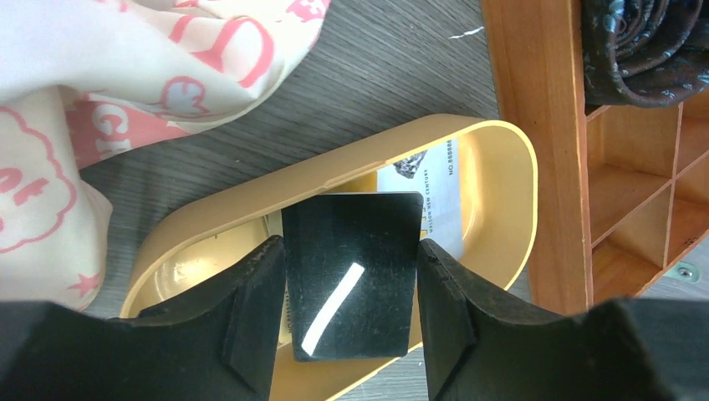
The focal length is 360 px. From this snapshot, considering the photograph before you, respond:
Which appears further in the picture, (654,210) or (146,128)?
(654,210)

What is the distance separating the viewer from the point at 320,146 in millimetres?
169

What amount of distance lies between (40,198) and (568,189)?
0.744 feet

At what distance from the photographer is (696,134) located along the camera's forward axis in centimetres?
25.7

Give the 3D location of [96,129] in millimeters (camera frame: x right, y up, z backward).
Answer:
(-82, 23, -114)

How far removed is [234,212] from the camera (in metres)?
0.128

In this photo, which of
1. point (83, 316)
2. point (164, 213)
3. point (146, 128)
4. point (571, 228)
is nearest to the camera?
point (83, 316)

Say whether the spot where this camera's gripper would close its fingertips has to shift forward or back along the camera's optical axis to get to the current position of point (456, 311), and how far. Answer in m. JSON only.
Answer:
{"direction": "back", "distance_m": 0.065}

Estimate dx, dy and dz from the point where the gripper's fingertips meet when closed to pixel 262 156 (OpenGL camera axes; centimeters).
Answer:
(-3.8, 3.8, -0.9)

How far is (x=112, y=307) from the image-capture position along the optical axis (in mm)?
150

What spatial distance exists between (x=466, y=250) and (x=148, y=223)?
0.552 feet

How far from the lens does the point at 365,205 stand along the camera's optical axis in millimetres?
139

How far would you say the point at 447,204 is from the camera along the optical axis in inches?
8.03

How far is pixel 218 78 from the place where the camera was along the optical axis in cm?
8.7

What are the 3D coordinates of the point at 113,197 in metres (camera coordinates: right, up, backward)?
(-0.092, 0.002, -0.137)

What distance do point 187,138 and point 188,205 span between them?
0.027m

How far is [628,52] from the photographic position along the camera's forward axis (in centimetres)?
18.0

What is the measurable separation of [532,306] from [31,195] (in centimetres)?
12.6

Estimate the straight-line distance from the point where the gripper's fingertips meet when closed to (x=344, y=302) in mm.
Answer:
26

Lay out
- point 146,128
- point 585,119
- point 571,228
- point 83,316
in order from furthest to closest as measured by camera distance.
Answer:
point 571,228
point 585,119
point 146,128
point 83,316

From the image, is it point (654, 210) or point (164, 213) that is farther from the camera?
point (654, 210)

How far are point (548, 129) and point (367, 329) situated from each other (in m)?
0.137

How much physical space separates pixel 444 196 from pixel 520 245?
48 mm

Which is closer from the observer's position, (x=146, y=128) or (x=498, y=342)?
(x=498, y=342)

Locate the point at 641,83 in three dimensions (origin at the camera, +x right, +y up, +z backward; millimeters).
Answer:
(138, 58, -171)

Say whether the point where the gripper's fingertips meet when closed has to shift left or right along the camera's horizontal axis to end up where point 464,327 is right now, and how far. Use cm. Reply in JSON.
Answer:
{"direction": "right", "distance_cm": 2.6}

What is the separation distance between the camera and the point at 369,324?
15.9 centimetres
